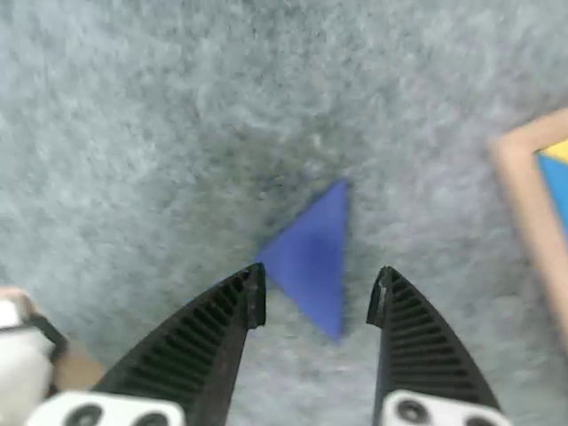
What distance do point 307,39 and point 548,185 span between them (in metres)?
0.114

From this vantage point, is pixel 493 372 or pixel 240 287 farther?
pixel 493 372

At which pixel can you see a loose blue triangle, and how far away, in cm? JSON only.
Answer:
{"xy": [312, 253], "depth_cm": 17.0}

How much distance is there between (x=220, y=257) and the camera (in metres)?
0.178

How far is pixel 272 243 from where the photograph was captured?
17.4 centimetres

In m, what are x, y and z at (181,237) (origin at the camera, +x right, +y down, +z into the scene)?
(-0.044, 0.013, 0.179)

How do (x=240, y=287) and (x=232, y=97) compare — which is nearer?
(x=240, y=287)

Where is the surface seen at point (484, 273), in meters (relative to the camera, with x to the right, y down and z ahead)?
(0.085, 0.027, 0.168)

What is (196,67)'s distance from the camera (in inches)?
6.78

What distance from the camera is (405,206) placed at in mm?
170

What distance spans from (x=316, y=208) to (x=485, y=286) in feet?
0.254

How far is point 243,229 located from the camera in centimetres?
17.7

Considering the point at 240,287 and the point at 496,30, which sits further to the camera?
the point at 496,30

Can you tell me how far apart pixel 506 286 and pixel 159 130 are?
161 mm

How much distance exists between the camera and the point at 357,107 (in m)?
0.170

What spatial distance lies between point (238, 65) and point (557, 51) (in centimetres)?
13.5

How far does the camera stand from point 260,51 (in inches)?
6.72

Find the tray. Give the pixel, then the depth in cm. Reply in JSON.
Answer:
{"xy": [524, 190], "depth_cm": 16.4}

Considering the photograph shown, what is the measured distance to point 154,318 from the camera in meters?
0.182
